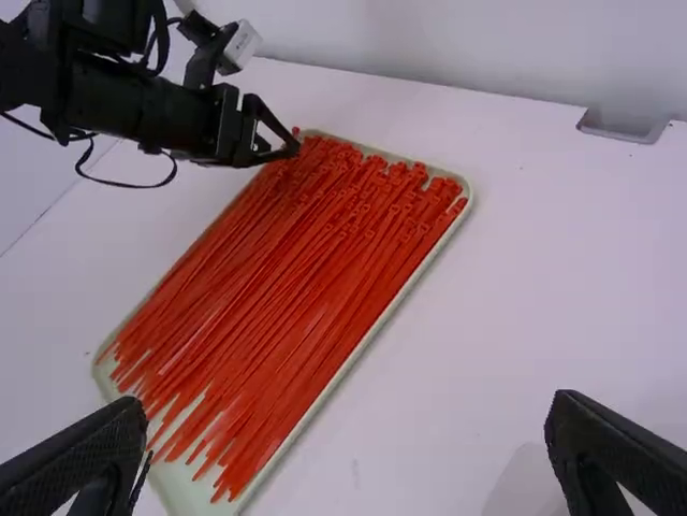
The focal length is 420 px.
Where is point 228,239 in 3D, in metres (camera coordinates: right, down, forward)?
(-0.132, -0.027, 0.476)

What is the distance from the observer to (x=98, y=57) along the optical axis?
0.309 metres

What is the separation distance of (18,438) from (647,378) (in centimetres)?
58.4

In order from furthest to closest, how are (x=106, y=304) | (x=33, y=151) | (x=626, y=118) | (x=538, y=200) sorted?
(x=33, y=151) → (x=106, y=304) → (x=626, y=118) → (x=538, y=200)

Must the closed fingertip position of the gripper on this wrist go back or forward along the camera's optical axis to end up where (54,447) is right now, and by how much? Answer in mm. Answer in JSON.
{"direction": "back", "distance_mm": 26}

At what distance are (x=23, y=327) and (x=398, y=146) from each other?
1.790 feet

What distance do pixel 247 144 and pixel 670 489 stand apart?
36.6 cm

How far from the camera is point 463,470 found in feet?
0.896

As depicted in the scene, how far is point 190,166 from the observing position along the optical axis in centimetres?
61.0

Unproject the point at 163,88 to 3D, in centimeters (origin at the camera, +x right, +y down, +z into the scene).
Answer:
(-14.7, -14.2, 34.0)

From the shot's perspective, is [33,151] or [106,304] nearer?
[106,304]

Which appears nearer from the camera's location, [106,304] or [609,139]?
[609,139]

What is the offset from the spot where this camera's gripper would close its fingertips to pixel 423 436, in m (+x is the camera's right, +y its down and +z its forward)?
(0.054, 0.087, 0.198)

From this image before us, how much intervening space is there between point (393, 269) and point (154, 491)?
27.5 centimetres

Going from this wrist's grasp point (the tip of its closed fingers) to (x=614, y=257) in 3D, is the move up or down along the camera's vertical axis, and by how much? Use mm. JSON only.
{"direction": "up", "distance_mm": 39}

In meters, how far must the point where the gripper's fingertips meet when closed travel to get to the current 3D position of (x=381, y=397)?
0.237

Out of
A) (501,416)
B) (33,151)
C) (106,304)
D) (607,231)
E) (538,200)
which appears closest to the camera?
(501,416)

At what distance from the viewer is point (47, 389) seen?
474 millimetres

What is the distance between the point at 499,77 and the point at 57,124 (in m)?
0.421

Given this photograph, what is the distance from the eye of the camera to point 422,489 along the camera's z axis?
0.906 ft

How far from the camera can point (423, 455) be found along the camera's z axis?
287 millimetres

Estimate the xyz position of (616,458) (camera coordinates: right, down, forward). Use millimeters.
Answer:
(47, 33, 71)

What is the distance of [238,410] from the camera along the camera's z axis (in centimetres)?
35.7

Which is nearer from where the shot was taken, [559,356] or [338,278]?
[559,356]

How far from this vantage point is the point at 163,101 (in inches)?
13.30

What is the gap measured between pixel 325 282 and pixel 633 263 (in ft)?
0.797

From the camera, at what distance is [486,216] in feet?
1.213
